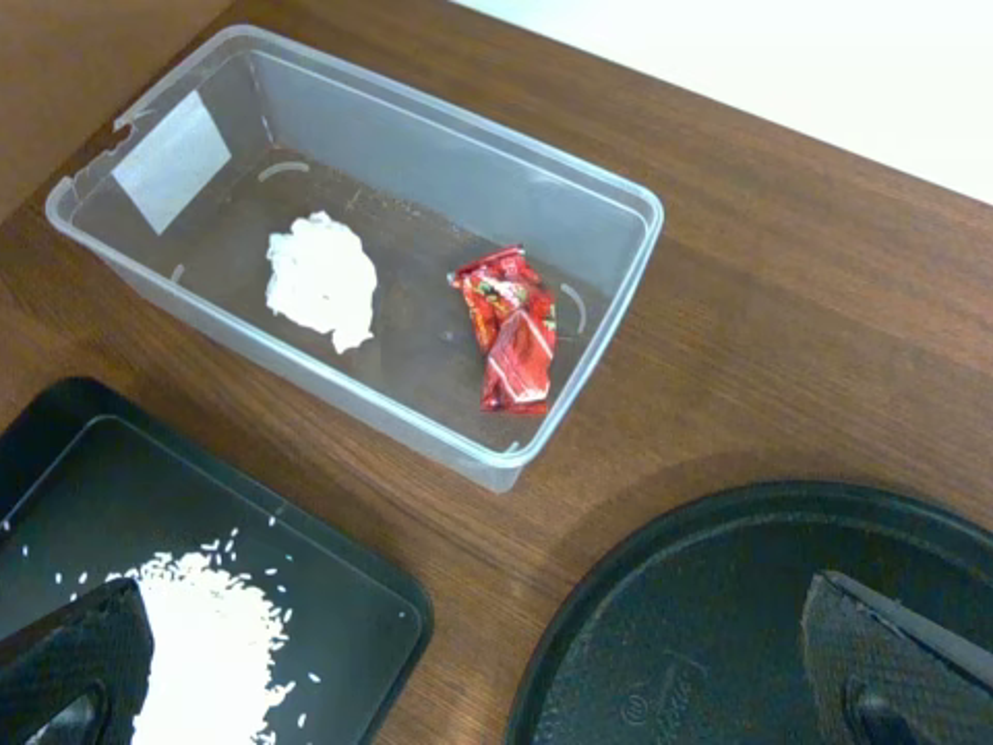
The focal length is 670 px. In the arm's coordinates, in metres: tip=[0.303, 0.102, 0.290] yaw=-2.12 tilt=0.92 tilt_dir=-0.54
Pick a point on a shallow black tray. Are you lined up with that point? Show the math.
Shallow black tray: at (92, 493)
Going straight down, the gripper lands at: (481, 680)
Gap right in the picture ≈ -0.235 m
Gap up in the picture ≈ 0.099 m
Picture right, in the arm's axes = (cos(yaw), sin(yaw)) = (cos(-2.12), sin(-2.12)) = (-0.522, -0.853)
Picture up, in the arm's axes = (-sin(yaw), cos(yaw)) = (0.853, -0.522)
Move = gap right × picture right + gap up × picture up = -0.235 × (-0.522, -0.853) + 0.099 × (0.853, -0.522) = (0.207, 0.149) m
New position = tip + move = (0.303, 0.102) + (0.207, 0.149) = (0.510, 0.251) m
Length of the move = √(0.207² + 0.149²) = 0.255 m
Lined up (within 0.02 m)? 0.255 ≥ 0.02, so no
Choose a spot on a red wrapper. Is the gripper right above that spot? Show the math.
Red wrapper: at (509, 301)
Going straight down, the gripper lands at: (481, 680)
Gap right in the picture ≈ 0.015 m
Gap up in the picture ≈ 0.218 m
Picture right, in the arm's axes = (cos(yaw), sin(yaw)) = (cos(-2.12), sin(-2.12)) = (-0.522, -0.853)
Picture up, in the arm's axes = (-sin(yaw), cos(yaw)) = (0.853, -0.522)
Move = gap right × picture right + gap up × picture up = 0.015 × (-0.522, -0.853) + 0.218 × (0.853, -0.522) = (0.178, -0.127) m
New position = tip + move = (0.303, 0.102) + (0.178, -0.127) = (0.481, -0.025) m
Length of the move = √(0.178² + (-0.127)²) = 0.219 m
Lined up (within 0.02 m)? 0.219 ≥ 0.02, so no
